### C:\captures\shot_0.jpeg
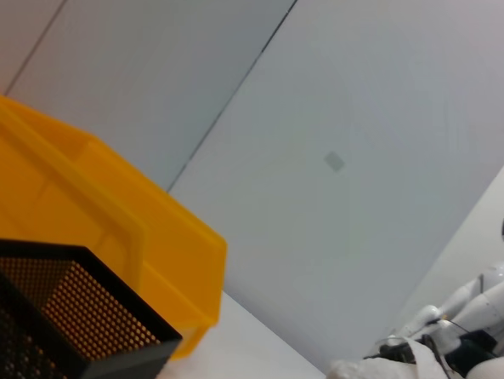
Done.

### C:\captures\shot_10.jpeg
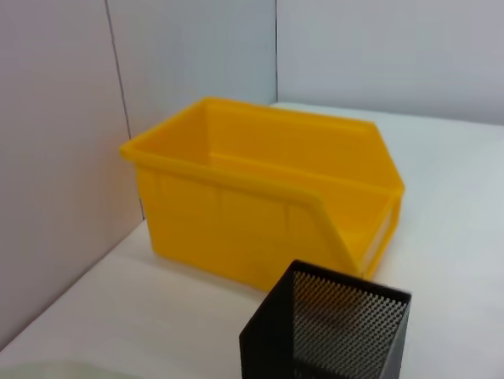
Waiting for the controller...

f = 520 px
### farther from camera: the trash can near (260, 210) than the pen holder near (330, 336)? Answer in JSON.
{"result": true}

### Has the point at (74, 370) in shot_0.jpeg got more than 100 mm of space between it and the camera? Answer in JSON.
{"result": true}

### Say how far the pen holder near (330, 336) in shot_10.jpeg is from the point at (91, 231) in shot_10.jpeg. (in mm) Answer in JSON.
{"result_mm": 263}

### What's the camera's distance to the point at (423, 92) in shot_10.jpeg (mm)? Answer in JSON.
{"result_mm": 809}

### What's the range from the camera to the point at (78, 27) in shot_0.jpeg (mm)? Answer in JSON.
{"result_mm": 489}

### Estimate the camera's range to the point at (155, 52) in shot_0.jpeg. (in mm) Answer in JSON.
{"result_mm": 611}

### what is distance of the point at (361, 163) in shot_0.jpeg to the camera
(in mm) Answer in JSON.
{"result_mm": 801}

